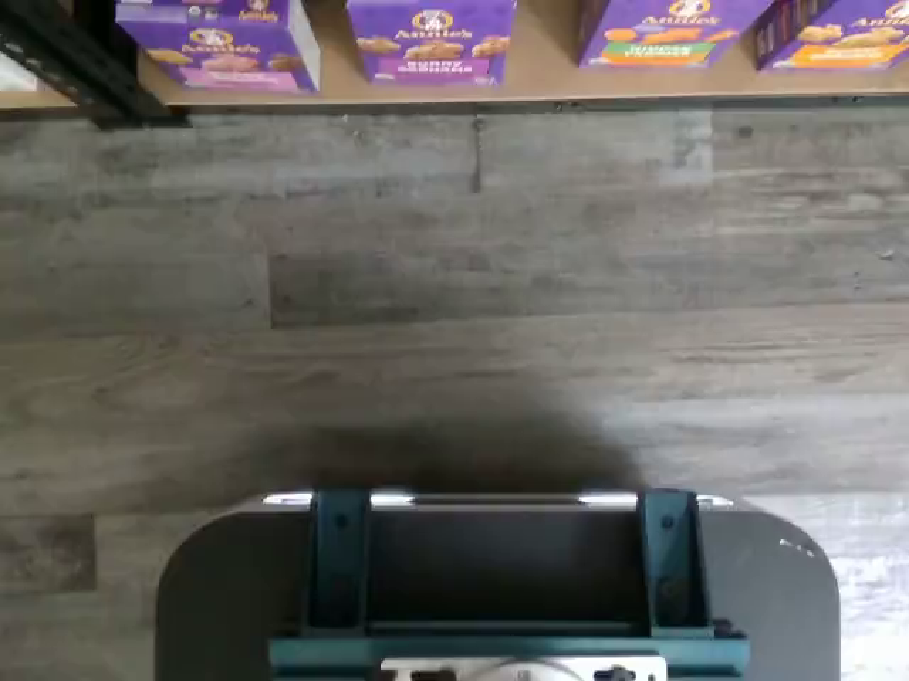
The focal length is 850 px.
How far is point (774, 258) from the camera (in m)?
0.974
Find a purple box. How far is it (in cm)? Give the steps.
Location: (209, 43)
Edges: (141, 46), (317, 46)
Apparent size = 317 - 141 = 176 px
Actual size ≈ 16.4 cm
Depth = focal length * actual size / apparent size = 850 * 16.4 / 176 = 79.2 cm
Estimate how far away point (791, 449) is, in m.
0.968
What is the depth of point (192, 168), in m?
0.961
